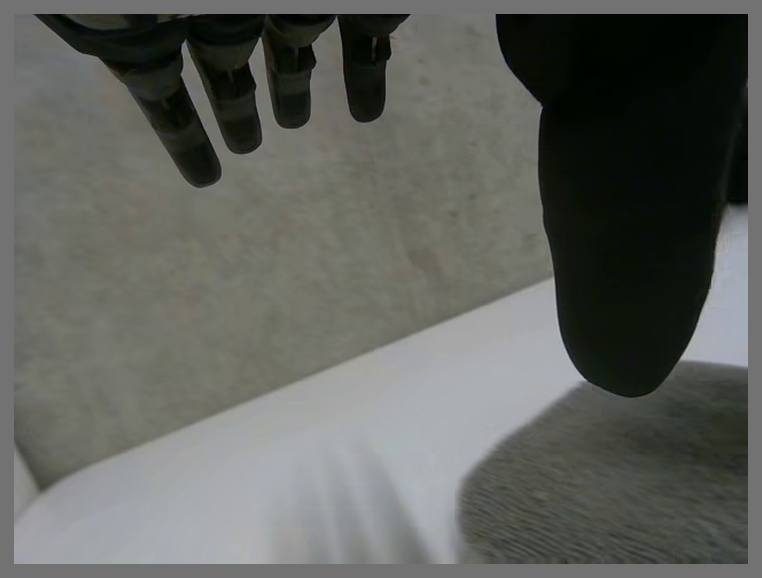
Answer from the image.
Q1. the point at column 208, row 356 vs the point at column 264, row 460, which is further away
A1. The point at column 208, row 356, it's more distant.

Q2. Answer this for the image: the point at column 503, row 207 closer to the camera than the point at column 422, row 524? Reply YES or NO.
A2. NO.

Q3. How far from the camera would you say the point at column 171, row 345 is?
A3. Approximately 61.2cm.

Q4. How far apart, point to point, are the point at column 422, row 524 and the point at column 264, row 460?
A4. 21.1cm or so.

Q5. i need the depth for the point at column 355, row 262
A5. 66.0cm from the camera.

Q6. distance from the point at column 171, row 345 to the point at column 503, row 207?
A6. It's about 52.9cm.

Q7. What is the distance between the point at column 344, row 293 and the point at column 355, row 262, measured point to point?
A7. Best guess: 4.8cm.

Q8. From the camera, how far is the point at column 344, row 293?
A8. Depth: 66.2cm.

